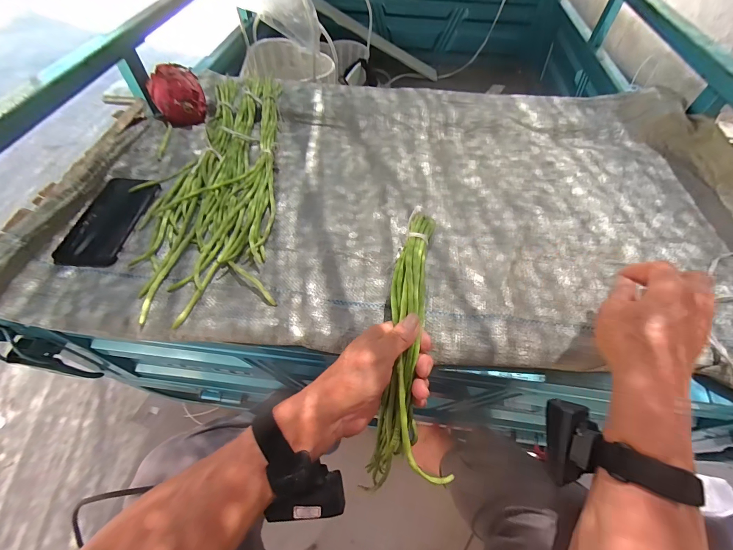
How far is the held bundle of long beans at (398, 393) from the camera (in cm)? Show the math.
Edge pixels: (413, 211), (433, 484)
True size ≈ 33.9 cm
Size in pixels = √((433 - 413)² + (484 - 211)²) = 274 px
Focal length ≈ 320 px
Depth = focal length · true size / size in pixels = 320 · 33.9 / 274 = 39.6 cm
